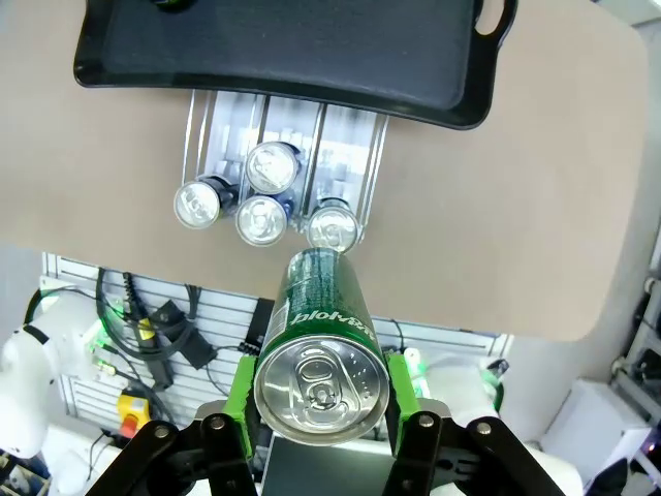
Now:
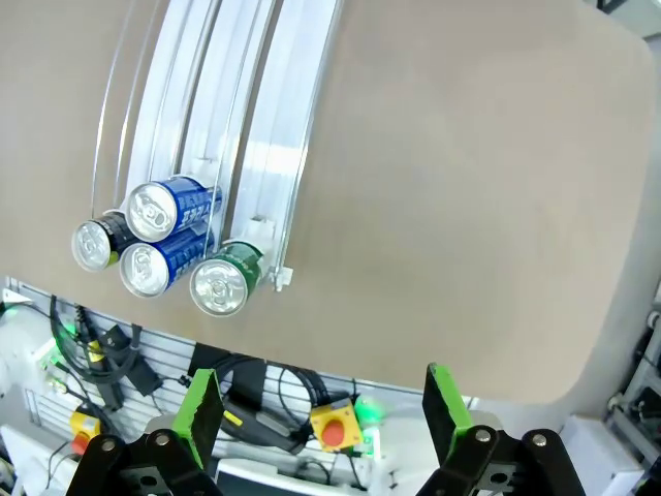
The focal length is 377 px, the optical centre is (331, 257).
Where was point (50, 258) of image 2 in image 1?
[114, 232]
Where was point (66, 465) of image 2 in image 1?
[108, 453]
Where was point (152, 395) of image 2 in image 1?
[206, 367]
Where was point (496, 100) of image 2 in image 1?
[525, 82]
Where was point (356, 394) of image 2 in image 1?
[403, 347]
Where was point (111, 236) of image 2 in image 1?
[218, 193]
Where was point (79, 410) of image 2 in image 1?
[124, 393]
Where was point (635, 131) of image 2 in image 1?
[633, 107]
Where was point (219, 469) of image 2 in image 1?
[274, 436]
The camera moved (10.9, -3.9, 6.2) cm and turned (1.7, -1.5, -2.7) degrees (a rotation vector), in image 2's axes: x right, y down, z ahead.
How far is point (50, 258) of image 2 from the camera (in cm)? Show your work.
Same point in image 1: (114, 232)
Lens distortion: too large to triangulate
Depth ≈ 46.0 cm
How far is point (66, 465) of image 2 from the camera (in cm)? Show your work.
Same point in image 1: (108, 453)
Lens distortion: too large to triangulate
Depth ≈ 67.1 cm
